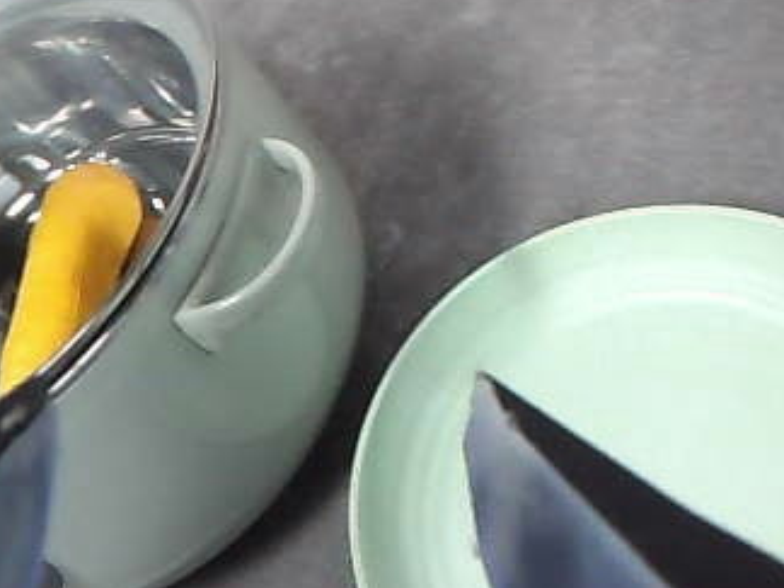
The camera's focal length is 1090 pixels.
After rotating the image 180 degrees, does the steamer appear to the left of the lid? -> yes
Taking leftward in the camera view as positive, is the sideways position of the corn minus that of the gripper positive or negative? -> positive
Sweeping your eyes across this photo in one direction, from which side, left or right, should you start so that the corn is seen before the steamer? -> left
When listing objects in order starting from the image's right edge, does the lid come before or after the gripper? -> after
